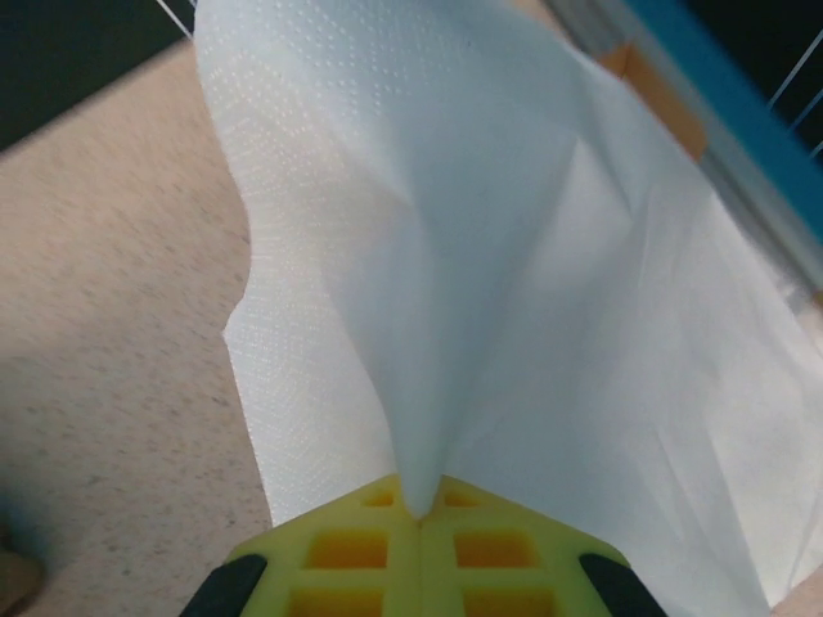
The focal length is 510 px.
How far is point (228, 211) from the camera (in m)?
0.34
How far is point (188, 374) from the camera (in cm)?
31.9
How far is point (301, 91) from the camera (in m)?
0.08
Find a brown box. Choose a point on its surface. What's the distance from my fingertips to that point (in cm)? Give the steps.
Where the fingertips would meet: pixel (420, 500), depth ≈ 9.3 cm
Brown box: pixel (624, 61), depth ≈ 24.2 cm
Forward = object depth − fingertip depth = 24.2 − 9.3 = 14.9 cm
Right of the fingertips ≈ 10.1 cm
Down from the fingertips ≈ -15.7 cm
Straight-line distance = √(forward² + right² + down²) = √(14.9² + 10.1² + (-15.7)²) = 23.9 cm
